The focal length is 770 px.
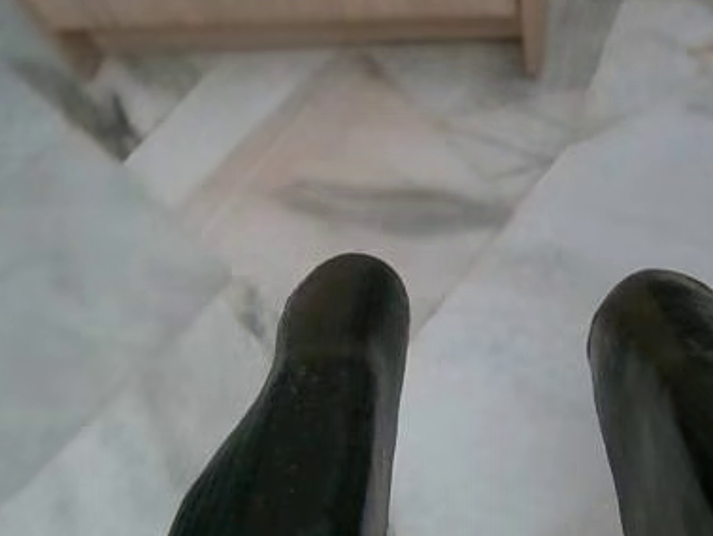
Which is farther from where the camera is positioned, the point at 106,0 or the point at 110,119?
the point at 110,119

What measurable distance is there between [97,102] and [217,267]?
0.307 metres

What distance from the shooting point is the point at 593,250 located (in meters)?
0.718

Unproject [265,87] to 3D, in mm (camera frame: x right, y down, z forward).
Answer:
(-106, -212, 922)

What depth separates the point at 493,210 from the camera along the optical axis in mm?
768

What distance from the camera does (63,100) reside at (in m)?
0.990

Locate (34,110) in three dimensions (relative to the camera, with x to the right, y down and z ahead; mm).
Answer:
(-393, -194, 994)

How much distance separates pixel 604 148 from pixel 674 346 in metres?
0.739

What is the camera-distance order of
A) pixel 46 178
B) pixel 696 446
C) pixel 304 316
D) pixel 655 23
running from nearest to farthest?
pixel 696 446
pixel 304 316
pixel 655 23
pixel 46 178

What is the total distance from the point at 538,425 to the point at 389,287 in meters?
0.583

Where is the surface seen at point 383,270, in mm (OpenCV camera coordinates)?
(4, 0, 105)

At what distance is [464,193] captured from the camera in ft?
2.576

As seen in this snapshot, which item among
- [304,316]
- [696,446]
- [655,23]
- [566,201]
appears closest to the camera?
[696,446]

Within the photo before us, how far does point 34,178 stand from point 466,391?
57.9 cm

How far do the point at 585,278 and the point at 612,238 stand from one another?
0.050m

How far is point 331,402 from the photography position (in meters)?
0.069

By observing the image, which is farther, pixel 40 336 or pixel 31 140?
pixel 31 140

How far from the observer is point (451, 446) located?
0.659 m

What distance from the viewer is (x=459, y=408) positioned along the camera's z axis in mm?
675

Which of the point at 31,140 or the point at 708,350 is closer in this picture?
the point at 708,350

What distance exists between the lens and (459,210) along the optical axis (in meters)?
0.778

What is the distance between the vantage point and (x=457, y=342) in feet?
2.322

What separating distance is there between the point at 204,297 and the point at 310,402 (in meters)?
0.751
